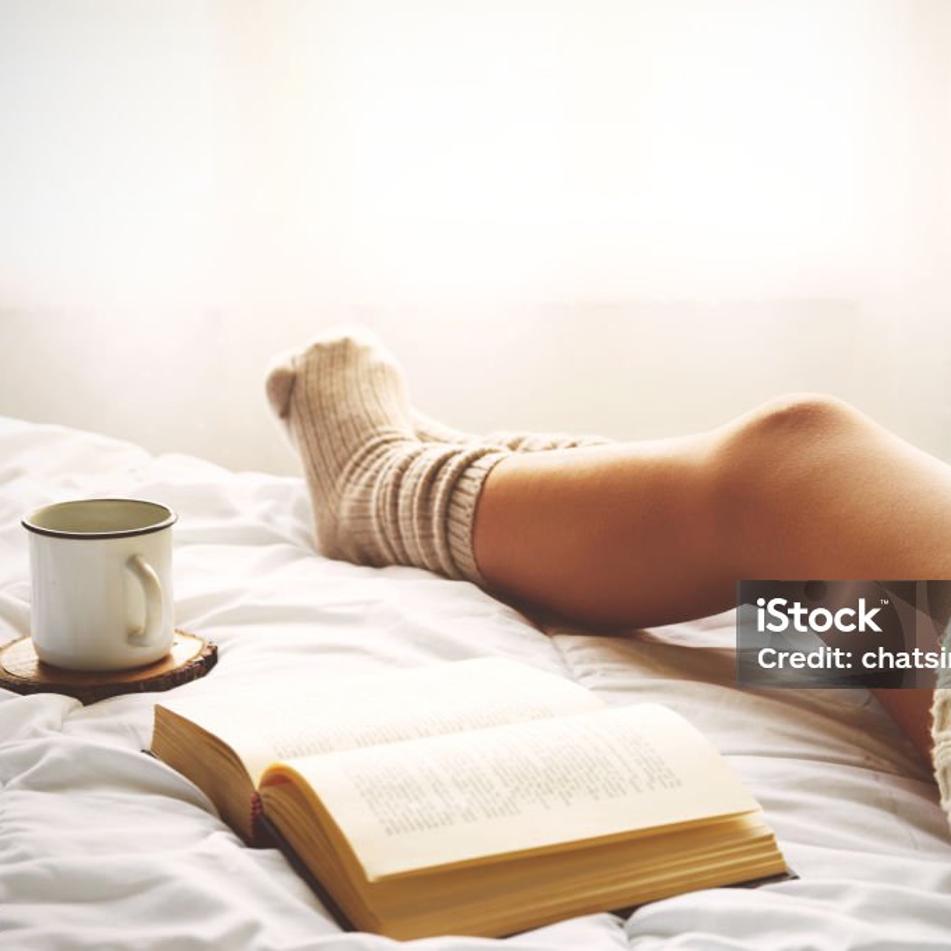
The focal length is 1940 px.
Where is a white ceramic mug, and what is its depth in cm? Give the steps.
Pixel: (102, 583)
Endpoints: (99, 498), (103, 668)
Apparent size = sqrt((103 - 99)^2 + (668 - 498)^2) = 170 px
Actual size: about 8.7 cm
Depth = focal length * actual size / apparent size = 1940 * 8.7 / 170 = 99.3 cm
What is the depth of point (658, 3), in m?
1.840
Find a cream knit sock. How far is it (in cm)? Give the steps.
Pixel: (377, 460)
Endpoints: (300, 349), (480, 583)
Apparent size = sqrt((480 - 300)^2 + (583 - 349)^2) = 295 px
Actual size: about 20.5 cm
Depth = focal length * actual size / apparent size = 1940 * 20.5 / 295 = 134.8 cm
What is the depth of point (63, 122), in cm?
179.1
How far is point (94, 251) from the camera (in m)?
1.833
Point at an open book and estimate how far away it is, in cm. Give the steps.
Pixel: (473, 796)
Endpoints: (152, 750), (773, 835)
Apparent size = sqrt((773 - 152)^2 + (835 - 750)^2) = 627 px
Actual size: about 27.0 cm
Depth = focal length * actual size / apparent size = 1940 * 27.0 / 627 = 83.5 cm
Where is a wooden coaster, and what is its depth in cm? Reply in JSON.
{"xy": [99, 682], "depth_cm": 98.2}
